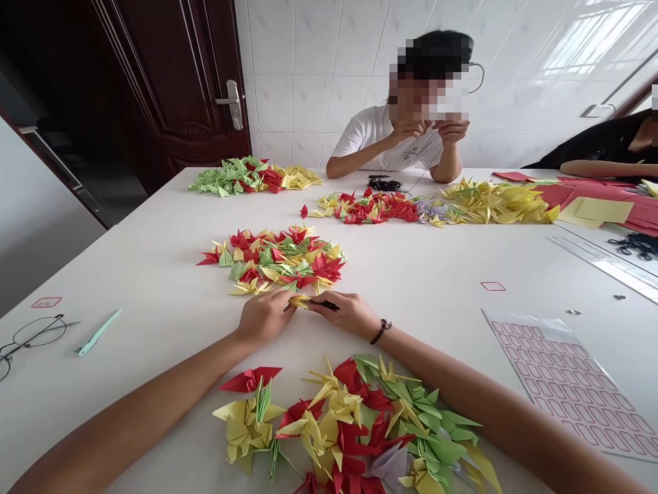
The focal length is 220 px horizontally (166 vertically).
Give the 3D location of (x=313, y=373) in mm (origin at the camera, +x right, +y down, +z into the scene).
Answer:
(-21, 214, 275)

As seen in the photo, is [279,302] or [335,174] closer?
[279,302]

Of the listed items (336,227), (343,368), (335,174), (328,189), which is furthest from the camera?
(335,174)

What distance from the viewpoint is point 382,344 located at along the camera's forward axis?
31.1cm

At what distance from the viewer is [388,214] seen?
0.680 metres

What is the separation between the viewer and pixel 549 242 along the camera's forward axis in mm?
713

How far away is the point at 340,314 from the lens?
1.034ft

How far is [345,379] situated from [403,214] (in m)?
0.566

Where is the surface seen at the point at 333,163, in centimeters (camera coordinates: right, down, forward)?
(1.2, -45.0, 89.8)

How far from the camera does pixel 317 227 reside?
0.587 meters

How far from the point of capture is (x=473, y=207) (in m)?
0.762

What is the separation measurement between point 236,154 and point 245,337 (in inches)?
74.72

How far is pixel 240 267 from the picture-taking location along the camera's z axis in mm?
392

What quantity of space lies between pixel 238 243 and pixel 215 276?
114 millimetres

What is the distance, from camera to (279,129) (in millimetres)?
1634

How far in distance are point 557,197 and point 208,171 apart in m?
1.290

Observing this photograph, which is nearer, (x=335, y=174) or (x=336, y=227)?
(x=336, y=227)

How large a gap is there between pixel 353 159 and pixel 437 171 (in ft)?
1.106

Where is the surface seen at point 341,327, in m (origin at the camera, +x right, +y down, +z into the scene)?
(0.017, 0.157, 0.328)

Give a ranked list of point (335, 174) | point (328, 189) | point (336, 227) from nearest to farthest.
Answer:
point (336, 227) < point (328, 189) < point (335, 174)

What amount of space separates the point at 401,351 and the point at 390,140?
76.0cm

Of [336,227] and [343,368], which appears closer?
[343,368]

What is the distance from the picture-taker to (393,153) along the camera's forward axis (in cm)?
99.4
